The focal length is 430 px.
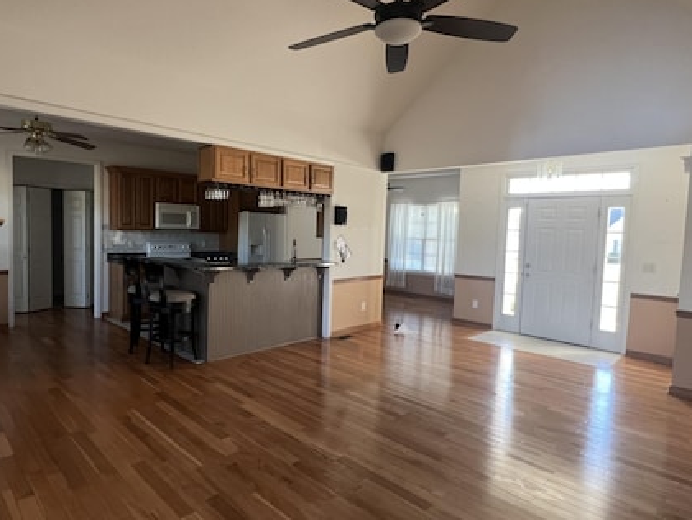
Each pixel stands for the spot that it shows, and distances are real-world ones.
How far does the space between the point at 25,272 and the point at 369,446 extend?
6430mm

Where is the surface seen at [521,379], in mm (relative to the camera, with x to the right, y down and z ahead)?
(1769, 1220, 4620)

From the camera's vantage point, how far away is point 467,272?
23.7 ft

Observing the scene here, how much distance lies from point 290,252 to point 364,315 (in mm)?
1487

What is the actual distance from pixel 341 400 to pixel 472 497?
1.47 metres

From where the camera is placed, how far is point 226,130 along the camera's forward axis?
4475 mm

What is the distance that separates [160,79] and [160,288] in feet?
6.84

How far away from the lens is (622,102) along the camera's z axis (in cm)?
440

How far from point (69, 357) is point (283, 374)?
2.34m

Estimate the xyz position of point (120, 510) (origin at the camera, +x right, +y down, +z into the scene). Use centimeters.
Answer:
(-117, 129, 214)

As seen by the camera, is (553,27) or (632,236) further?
(632,236)

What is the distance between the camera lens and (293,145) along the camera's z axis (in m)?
5.20

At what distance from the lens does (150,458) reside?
8.65 feet

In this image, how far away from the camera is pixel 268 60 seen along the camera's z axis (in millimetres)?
4290

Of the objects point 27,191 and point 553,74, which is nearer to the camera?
point 553,74

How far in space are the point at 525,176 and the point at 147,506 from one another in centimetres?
620

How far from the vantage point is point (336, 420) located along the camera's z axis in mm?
3364

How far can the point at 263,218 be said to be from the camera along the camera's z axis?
6336mm

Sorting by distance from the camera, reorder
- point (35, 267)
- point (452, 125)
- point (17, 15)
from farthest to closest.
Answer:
point (35, 267) → point (452, 125) → point (17, 15)

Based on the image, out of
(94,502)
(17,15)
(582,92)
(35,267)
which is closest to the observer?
(94,502)

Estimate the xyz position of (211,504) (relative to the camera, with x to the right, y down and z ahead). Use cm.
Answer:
(-73, 130, 226)

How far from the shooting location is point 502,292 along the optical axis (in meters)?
6.89

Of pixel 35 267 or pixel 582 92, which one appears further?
pixel 35 267
